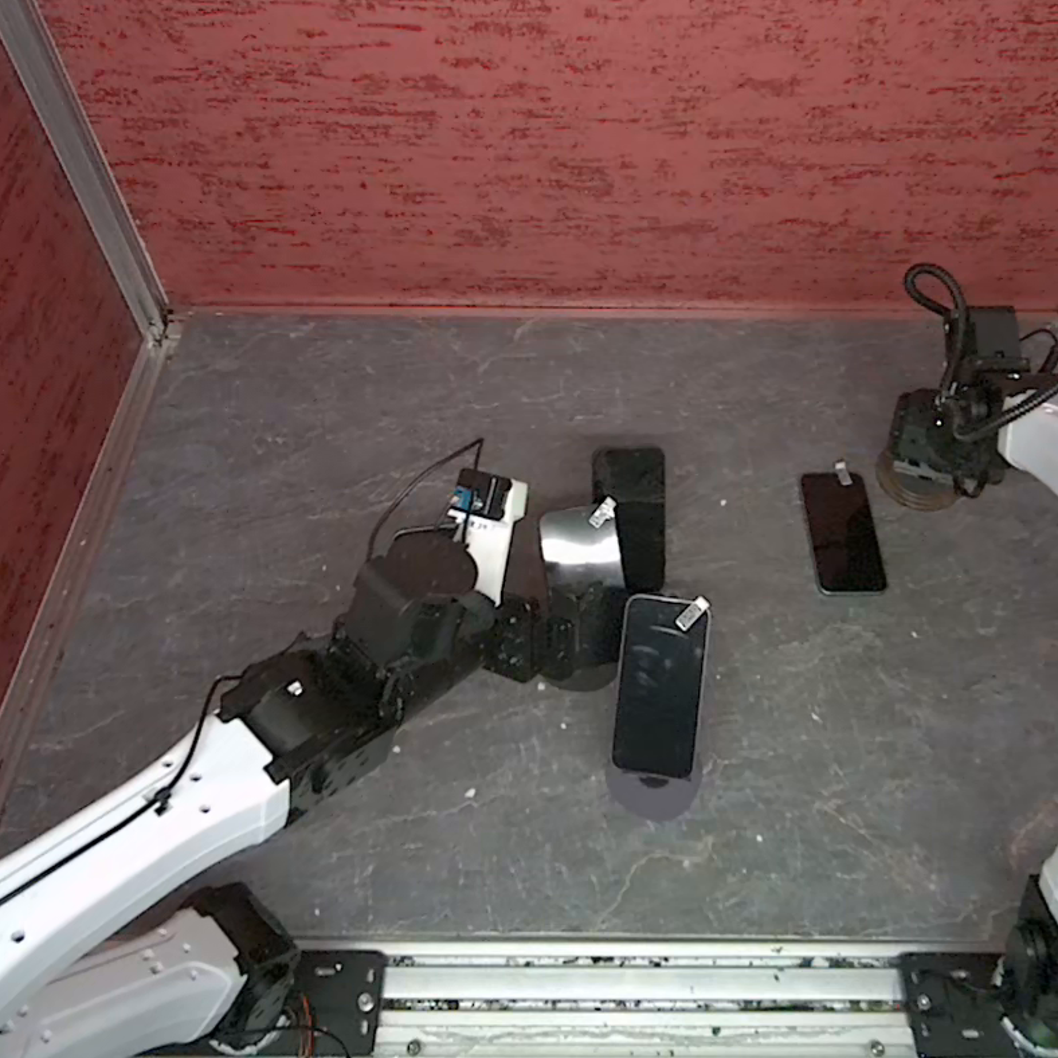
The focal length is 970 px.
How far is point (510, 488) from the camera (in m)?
0.689
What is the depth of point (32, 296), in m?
1.009
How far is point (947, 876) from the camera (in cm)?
82.3
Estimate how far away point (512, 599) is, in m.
0.676
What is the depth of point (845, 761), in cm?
88.5
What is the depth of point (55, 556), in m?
1.065
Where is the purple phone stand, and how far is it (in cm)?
(655, 795), 86.0 cm
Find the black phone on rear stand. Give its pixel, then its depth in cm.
(638, 478), 93.8 cm
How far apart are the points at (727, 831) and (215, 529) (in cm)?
60.0
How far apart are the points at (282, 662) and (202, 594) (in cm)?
45.6
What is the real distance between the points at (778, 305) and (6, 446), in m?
0.897
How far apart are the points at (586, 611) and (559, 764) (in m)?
0.218
